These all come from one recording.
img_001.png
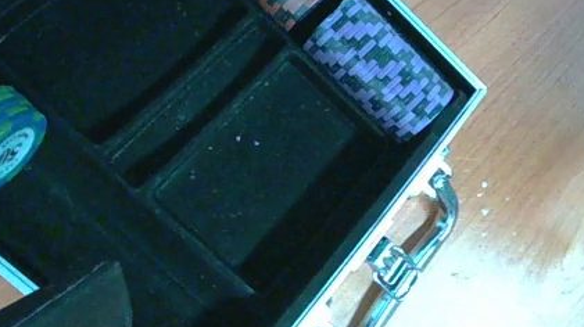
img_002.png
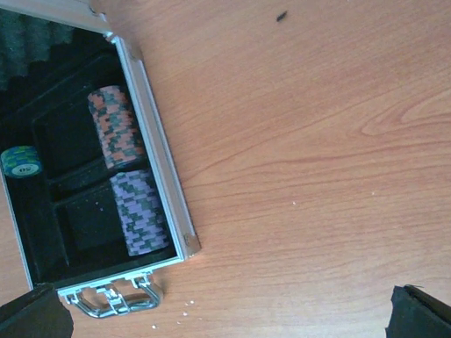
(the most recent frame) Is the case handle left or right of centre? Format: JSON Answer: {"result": "left"}
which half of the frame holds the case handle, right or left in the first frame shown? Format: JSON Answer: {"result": "right"}
